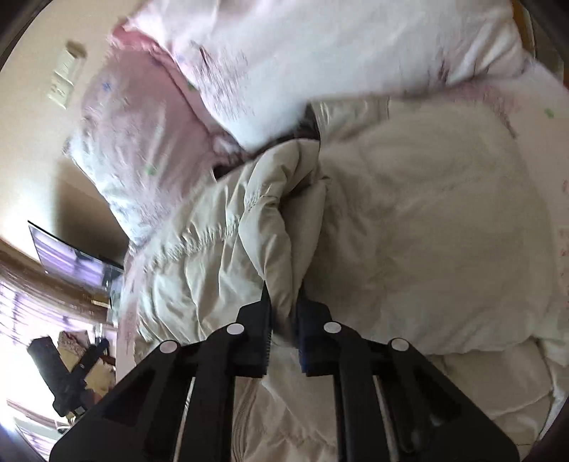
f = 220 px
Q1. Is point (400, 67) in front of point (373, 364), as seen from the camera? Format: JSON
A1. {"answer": false}

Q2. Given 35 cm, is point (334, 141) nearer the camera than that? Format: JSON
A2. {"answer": true}

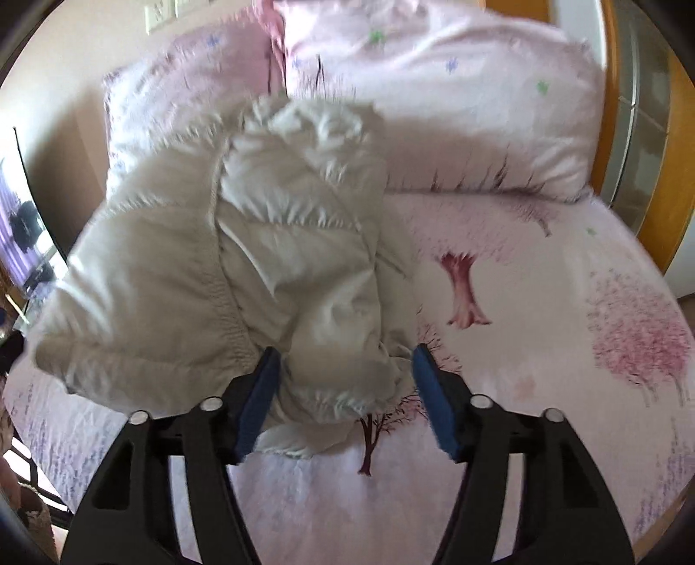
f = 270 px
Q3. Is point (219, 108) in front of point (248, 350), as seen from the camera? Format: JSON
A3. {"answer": false}

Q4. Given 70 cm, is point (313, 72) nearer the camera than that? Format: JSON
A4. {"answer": true}

